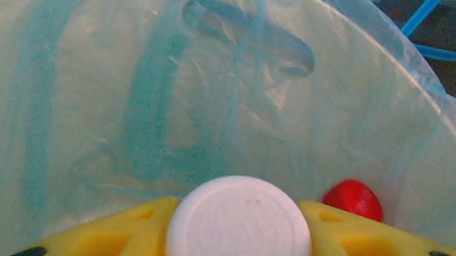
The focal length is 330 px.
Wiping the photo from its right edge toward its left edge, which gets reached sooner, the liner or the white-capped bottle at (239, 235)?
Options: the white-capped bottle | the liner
the white-capped bottle
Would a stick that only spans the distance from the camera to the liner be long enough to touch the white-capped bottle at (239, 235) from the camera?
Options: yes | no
yes
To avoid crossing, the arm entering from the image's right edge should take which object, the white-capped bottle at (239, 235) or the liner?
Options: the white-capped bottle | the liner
the white-capped bottle
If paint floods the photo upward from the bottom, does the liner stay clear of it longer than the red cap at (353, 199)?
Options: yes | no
yes
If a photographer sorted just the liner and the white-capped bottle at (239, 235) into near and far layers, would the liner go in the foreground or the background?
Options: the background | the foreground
the background
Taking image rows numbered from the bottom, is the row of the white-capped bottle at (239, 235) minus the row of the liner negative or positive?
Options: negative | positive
negative
